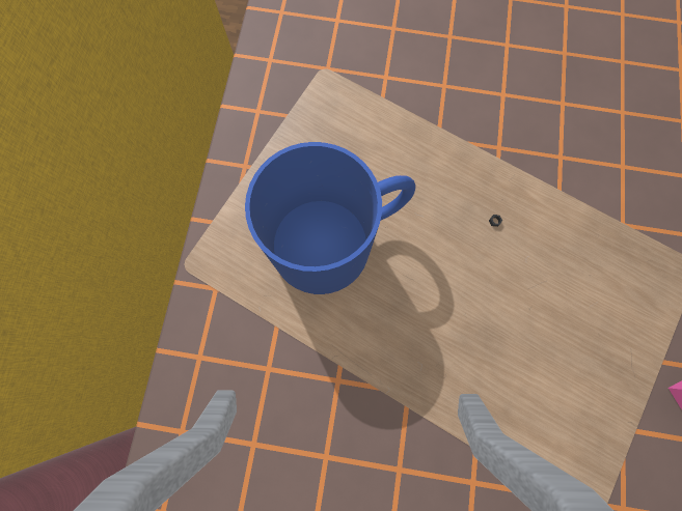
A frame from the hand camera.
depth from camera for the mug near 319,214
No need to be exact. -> 37 centimeters
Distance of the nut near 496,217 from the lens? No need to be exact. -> 37 centimeters
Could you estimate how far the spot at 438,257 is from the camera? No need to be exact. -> 36 centimeters
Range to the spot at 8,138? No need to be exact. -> 44 centimeters
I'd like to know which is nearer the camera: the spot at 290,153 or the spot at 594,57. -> the spot at 290,153
